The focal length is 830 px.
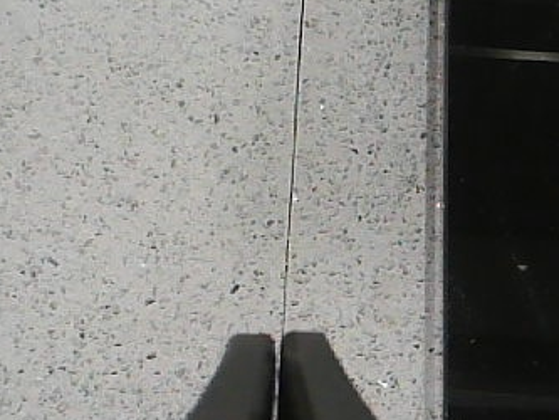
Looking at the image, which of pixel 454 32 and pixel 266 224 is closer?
pixel 266 224

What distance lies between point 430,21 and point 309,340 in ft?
0.86

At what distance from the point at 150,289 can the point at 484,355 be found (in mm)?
126

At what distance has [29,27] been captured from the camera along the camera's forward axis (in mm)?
341

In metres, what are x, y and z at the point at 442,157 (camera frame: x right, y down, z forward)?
(0.065, -0.021, 0.331)

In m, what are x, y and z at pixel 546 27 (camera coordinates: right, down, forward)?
(0.112, -0.076, 0.348)

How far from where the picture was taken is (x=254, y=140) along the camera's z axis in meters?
0.33

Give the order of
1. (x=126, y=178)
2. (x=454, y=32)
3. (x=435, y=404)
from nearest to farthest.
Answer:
(x=435, y=404) → (x=126, y=178) → (x=454, y=32)

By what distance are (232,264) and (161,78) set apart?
0.08 meters

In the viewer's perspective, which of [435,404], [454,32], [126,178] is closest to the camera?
[435,404]

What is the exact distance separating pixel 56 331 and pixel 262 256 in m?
0.08

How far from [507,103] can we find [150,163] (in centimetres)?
14.6

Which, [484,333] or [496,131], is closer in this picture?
[484,333]

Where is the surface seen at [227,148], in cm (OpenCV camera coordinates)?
(-2.0, -2.4, 33.0)

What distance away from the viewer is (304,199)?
1.066 feet

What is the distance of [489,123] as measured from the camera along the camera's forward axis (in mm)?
335

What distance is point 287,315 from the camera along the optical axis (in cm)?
31.1

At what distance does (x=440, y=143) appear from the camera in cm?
33.3

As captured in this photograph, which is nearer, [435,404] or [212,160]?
[435,404]

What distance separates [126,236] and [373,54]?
12.5 centimetres

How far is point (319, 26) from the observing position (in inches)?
13.65

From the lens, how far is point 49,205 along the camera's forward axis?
320 mm

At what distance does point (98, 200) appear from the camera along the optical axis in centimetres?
32.2
